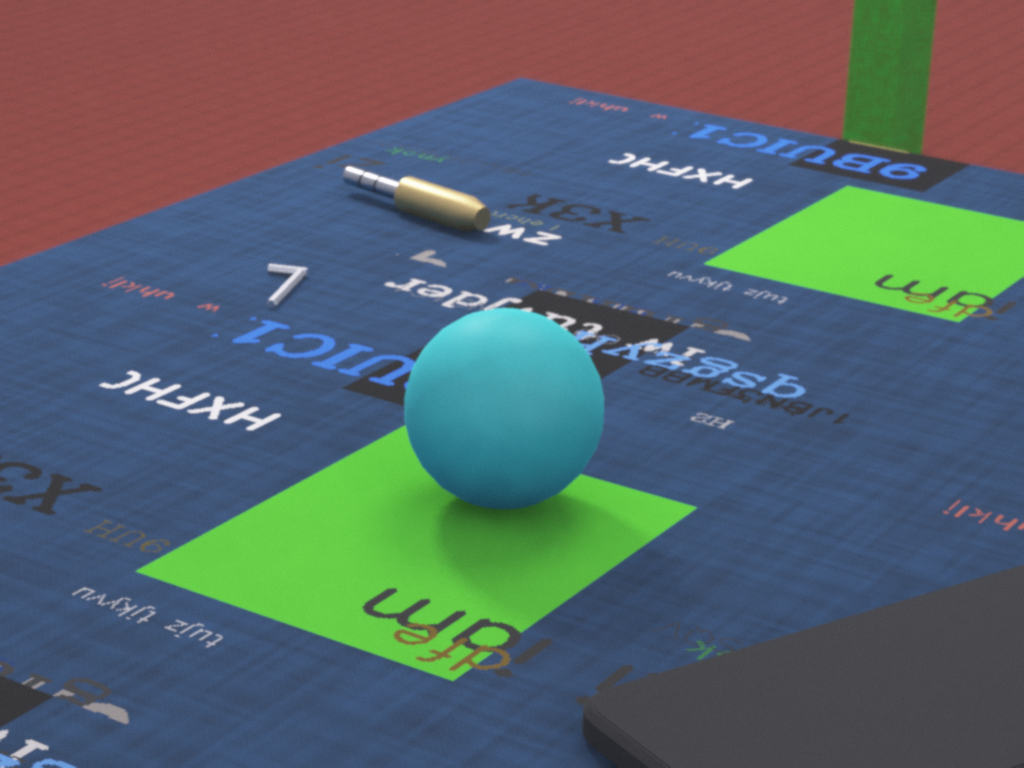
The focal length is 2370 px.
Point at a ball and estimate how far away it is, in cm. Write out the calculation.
Location: (504, 408)
Edge pixels: (434, 479), (574, 338)
Size in pixels = sqrt((574 - 434)**2 + (479 - 338)**2) = 199 px
True size ~ 4.9 cm
Distance from the camera = focal length * true size / size in pixels = 2370 * 4.9 / 199 = 58.4 cm
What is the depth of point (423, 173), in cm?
86.2
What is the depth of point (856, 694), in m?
0.495
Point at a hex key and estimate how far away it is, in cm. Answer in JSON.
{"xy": [289, 284], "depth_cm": 73.7}
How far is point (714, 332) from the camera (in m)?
0.718
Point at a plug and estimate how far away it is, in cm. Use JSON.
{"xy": [425, 199], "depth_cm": 80.3}
